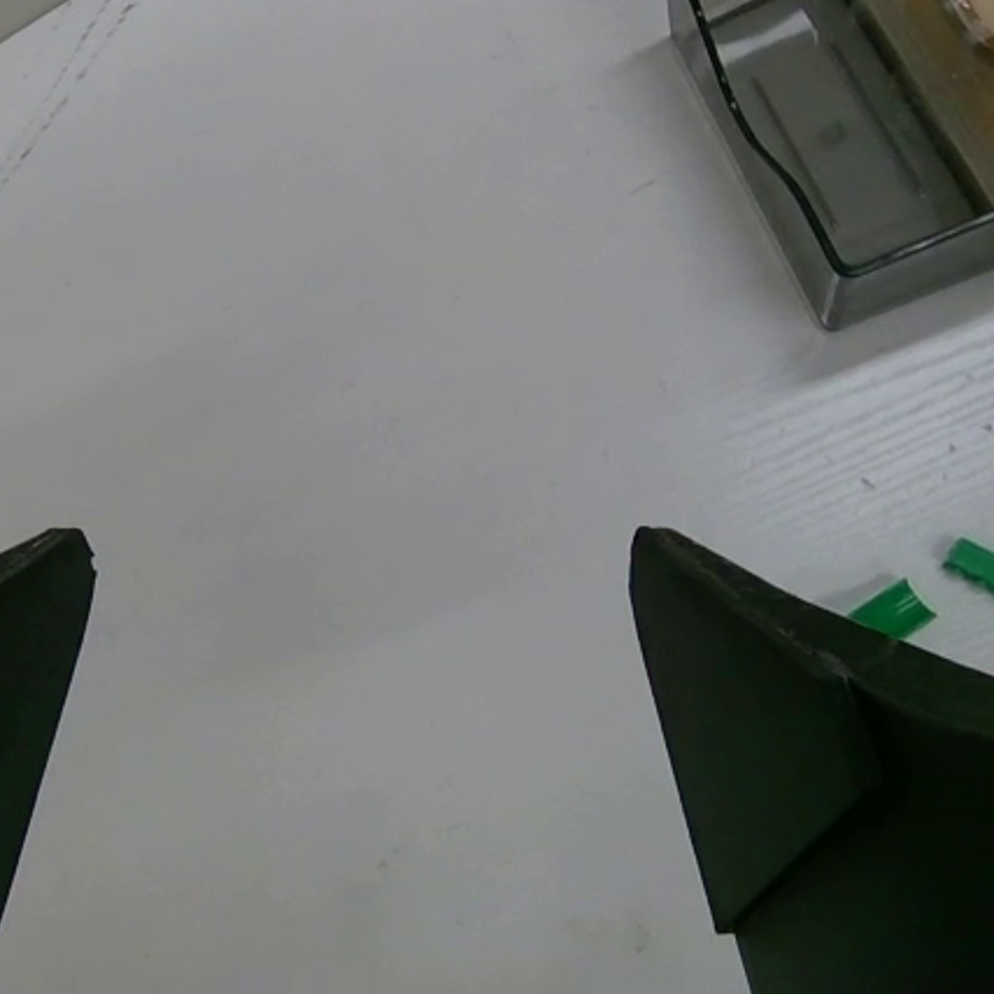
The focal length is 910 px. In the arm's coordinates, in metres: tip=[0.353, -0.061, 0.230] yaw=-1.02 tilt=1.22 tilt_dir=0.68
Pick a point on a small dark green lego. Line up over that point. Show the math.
Small dark green lego: at (978, 564)
Spot straight below the gripper: (567, 654)
Gap right in the image ≈ 0.139 m
Gap up in the image ≈ 0.024 m
Image right, in the arm's axes = (cos(yaw), sin(yaw)) = (cos(-1.02), sin(-1.02)) = (0.523, -0.852)
Image up, in the arm's axes = (-sin(yaw), cos(yaw)) = (0.852, 0.523)
Move = gap right × image right + gap up × image up = 0.139 × (0.523, -0.852) + 0.024 × (0.852, 0.523) = (0.093, -0.106) m
Goal = tip + move = (0.353, -0.061) + (0.093, -0.106) = (0.446, -0.167) m
Distance to move = √(0.093² + (-0.106)²) = 0.141 m
Lined up before the move (within 0.02 m)? 0.141 ≥ 0.02, so no
